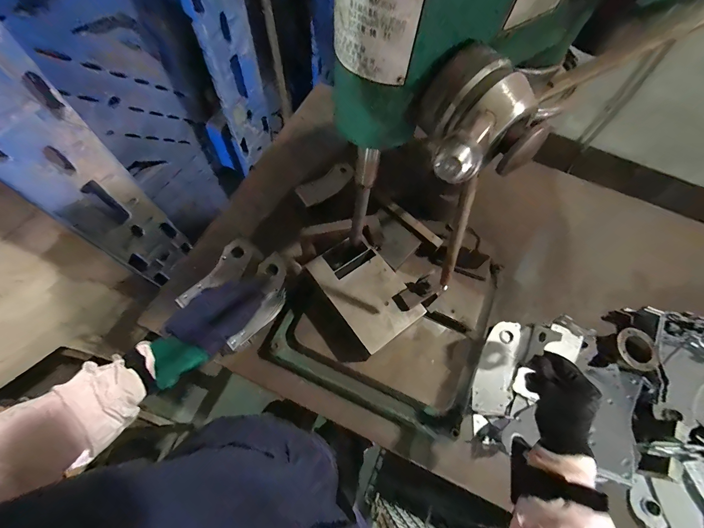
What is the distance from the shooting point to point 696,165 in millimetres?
1096

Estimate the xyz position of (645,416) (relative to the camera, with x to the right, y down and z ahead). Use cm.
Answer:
(52.9, 27.5, 57.1)

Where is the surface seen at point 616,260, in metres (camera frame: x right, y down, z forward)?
(0.608, -0.007, 0.730)

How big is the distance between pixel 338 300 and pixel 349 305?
1.9 centimetres

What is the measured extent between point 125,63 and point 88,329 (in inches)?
27.68

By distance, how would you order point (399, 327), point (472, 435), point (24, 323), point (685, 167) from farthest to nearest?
point (685, 167) → point (24, 323) → point (472, 435) → point (399, 327)

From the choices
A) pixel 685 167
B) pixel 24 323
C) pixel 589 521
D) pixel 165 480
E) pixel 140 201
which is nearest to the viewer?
pixel 165 480

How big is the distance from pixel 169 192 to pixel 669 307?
4.196ft

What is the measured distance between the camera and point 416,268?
2.024 ft

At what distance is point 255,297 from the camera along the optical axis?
1.485ft

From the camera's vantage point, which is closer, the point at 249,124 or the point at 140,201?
the point at 140,201

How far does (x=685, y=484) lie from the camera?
52.4 centimetres

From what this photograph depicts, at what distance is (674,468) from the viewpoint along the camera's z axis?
0.492 m

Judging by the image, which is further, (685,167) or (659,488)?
(685,167)

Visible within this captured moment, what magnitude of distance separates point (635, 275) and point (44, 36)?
1.196 metres

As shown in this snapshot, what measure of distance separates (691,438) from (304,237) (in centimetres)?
75.1

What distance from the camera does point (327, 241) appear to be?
56.2cm

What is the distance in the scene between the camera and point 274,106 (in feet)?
3.048

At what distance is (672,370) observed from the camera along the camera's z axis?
601 mm

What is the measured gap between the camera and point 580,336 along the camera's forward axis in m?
0.621

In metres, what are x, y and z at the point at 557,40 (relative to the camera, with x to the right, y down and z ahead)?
(0.212, -0.232, 0.329)

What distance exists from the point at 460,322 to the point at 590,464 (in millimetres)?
283
